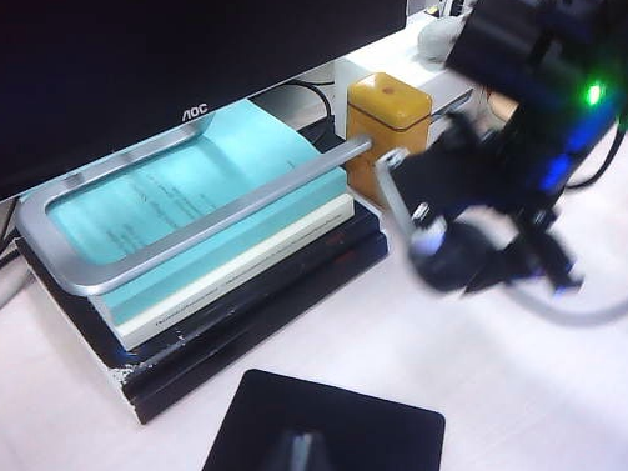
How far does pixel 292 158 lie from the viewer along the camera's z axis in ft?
1.875

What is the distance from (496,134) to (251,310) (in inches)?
10.37

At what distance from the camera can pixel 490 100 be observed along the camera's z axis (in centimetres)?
68.6

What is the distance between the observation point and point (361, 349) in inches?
20.92

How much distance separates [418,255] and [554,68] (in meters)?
0.150

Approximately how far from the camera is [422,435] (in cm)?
47.0

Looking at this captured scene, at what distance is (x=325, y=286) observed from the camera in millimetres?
567

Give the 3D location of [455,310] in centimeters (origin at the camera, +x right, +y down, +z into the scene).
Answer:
(14.1, 7.5, 56.0)

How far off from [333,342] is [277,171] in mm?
173

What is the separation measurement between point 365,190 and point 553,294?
239mm

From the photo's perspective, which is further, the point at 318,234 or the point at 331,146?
the point at 331,146

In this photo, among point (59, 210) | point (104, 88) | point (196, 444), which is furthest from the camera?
point (59, 210)

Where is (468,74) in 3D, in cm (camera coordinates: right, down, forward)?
(9.6, -10.0, 34.2)

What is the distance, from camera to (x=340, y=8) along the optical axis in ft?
1.674

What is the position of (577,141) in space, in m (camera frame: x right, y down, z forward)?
(0.164, -0.058, 0.342)

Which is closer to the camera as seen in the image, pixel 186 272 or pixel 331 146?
pixel 186 272

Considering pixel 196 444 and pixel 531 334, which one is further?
pixel 531 334

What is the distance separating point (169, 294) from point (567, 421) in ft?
1.159

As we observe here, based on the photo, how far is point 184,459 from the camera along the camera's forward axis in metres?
0.464

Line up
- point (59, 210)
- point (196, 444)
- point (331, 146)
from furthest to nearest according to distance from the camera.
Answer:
point (331, 146) > point (59, 210) > point (196, 444)

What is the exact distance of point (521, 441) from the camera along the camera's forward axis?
46.5 centimetres

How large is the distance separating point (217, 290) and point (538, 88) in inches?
12.36

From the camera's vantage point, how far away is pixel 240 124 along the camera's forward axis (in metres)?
0.612
